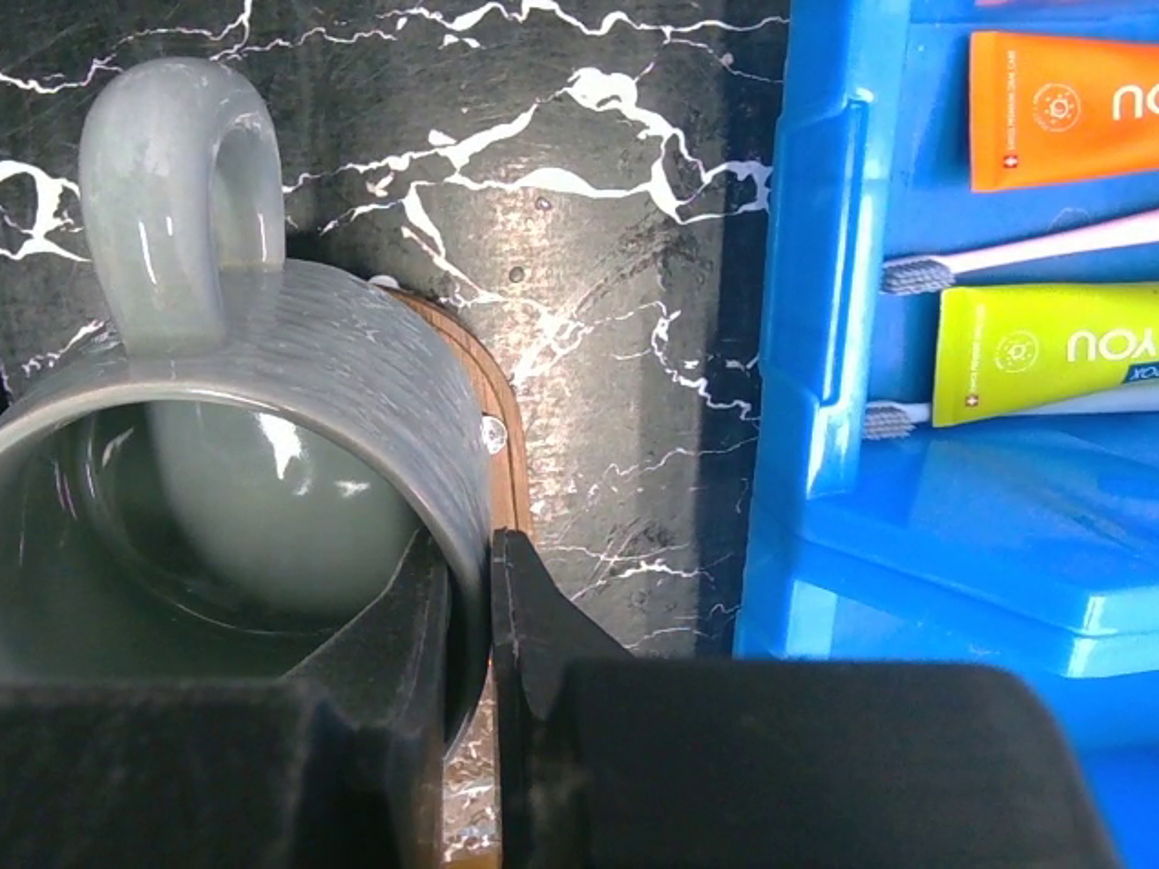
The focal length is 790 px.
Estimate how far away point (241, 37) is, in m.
0.214
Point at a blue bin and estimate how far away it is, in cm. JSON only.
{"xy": [1039, 535], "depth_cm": 19.3}
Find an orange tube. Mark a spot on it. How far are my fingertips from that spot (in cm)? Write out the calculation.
Where the fingertips would meet: at (443, 533), depth ≈ 14.9 cm
Orange tube: at (1094, 110), depth ≈ 22.7 cm
Forward = object depth − fingertip depth = 22.7 − 14.9 = 7.8 cm
Right of the fingertips ≈ 18.5 cm
Down from the fingertips ≈ -11.3 cm
Total distance = √(forward² + right² + down²) = √(7.8² + 18.5² + (-11.3)²) = 23.0 cm
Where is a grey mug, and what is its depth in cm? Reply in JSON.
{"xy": [168, 523], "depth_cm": 16.2}
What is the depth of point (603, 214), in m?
0.241
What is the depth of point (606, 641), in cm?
8.7
